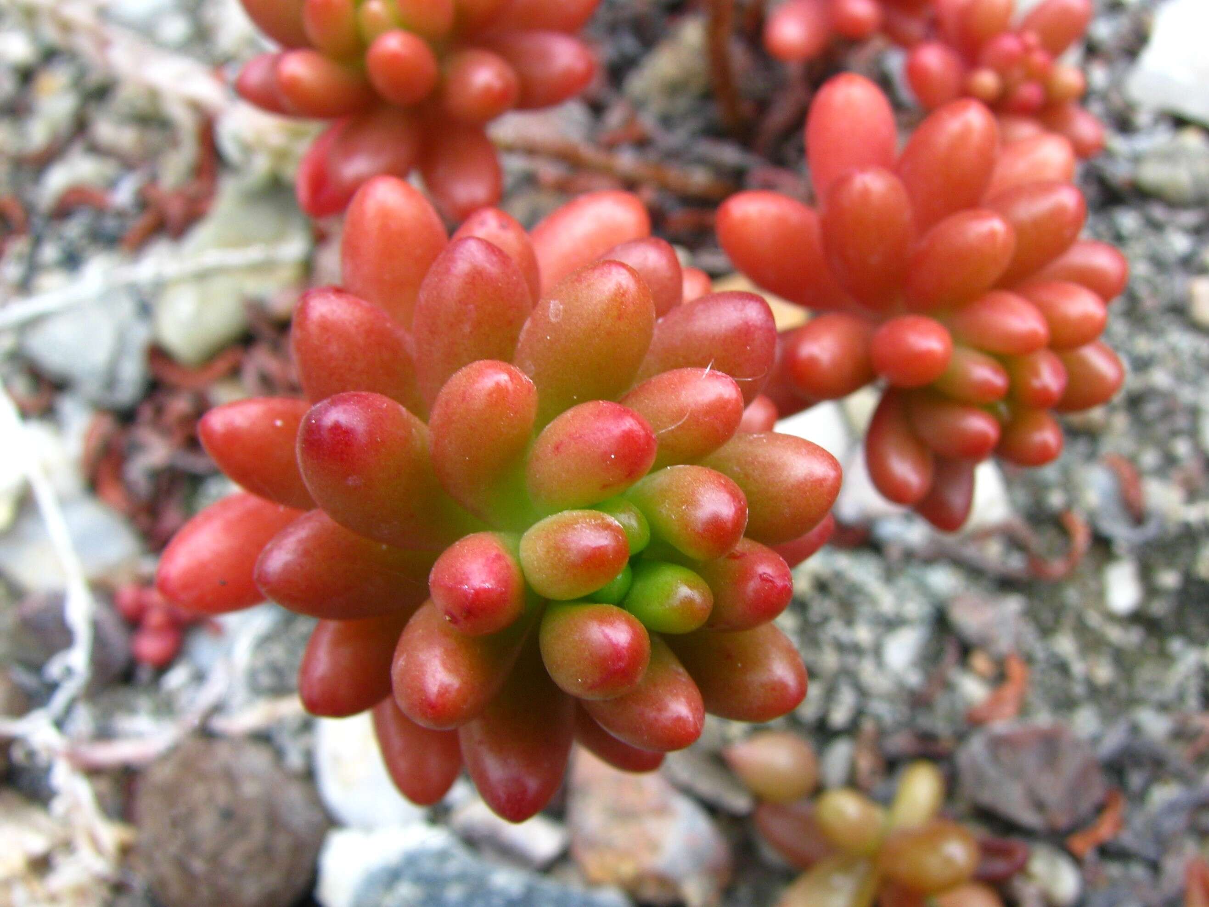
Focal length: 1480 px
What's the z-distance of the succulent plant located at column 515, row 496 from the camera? 10.2 centimeters.
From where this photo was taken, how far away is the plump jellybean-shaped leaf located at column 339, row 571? 10.2 centimeters.
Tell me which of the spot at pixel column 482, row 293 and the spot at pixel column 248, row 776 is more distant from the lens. The spot at pixel column 248, row 776.
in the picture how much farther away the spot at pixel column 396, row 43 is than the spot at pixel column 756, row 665 2.3 centimeters.
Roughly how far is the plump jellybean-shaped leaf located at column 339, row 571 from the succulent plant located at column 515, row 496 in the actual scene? 1.3 centimeters.
